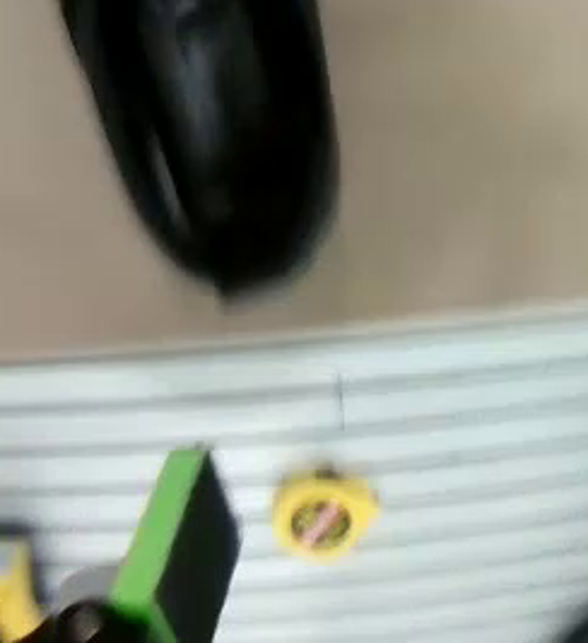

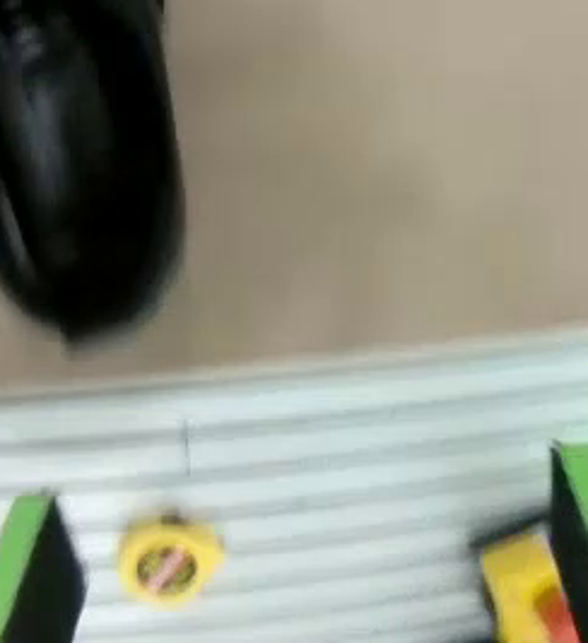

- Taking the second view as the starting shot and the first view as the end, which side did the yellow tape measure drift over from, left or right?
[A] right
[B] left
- B
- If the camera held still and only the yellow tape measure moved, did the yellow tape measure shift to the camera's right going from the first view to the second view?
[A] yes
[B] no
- B
